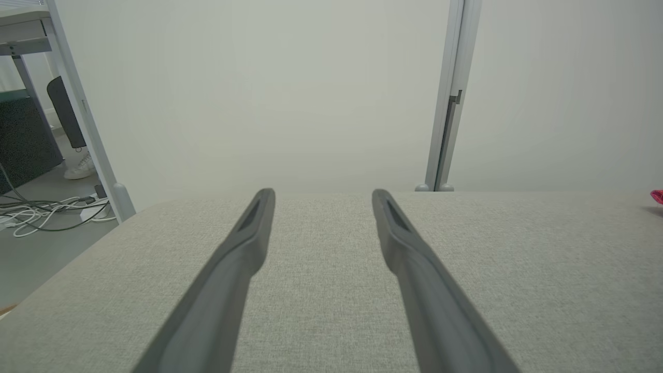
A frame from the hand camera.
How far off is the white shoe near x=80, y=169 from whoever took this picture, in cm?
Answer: about 174.9 cm
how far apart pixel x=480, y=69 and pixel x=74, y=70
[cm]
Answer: about 111.2 cm
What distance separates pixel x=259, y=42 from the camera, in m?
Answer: about 0.622 m
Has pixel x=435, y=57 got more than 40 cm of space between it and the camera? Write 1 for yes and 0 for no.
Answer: 1
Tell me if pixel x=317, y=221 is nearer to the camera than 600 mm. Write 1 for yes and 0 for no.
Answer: 1
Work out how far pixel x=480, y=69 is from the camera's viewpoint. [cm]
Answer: about 61.3 cm
